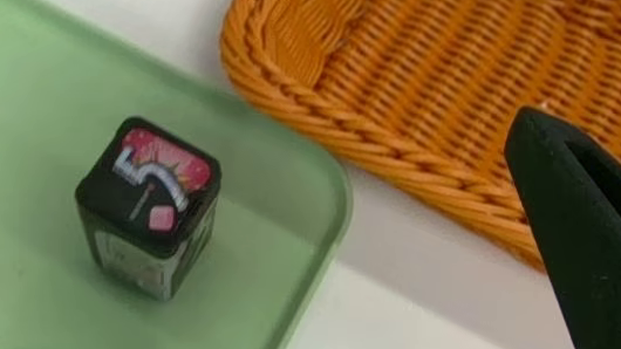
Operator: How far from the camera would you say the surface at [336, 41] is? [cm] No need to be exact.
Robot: around 38 cm
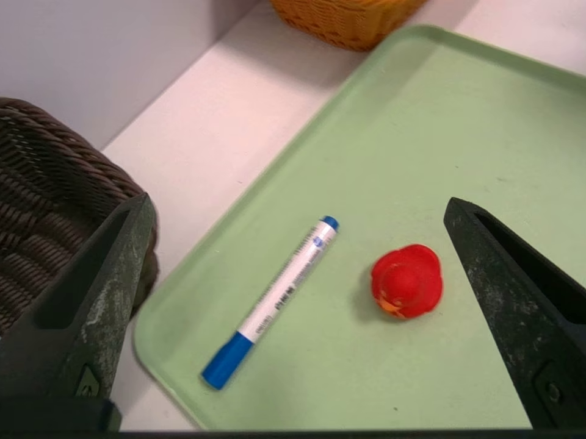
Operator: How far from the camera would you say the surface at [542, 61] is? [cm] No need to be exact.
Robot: around 35 cm
